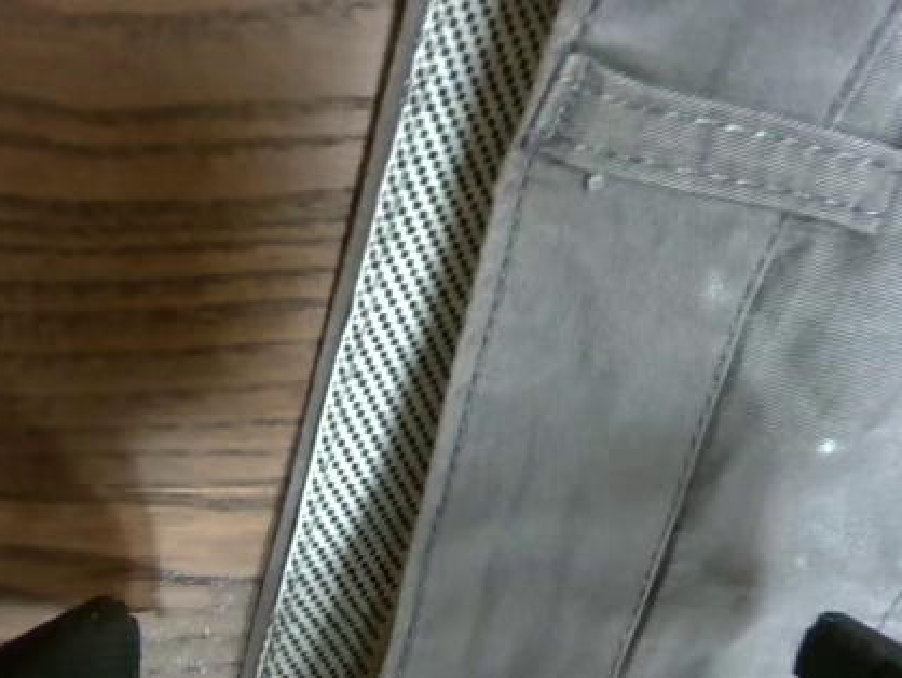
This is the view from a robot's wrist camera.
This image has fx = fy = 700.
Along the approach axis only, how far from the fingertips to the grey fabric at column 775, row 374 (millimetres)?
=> 18 millimetres
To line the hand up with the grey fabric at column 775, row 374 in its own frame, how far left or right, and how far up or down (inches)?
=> 1.7 inches to the right, then 1.2 inches up
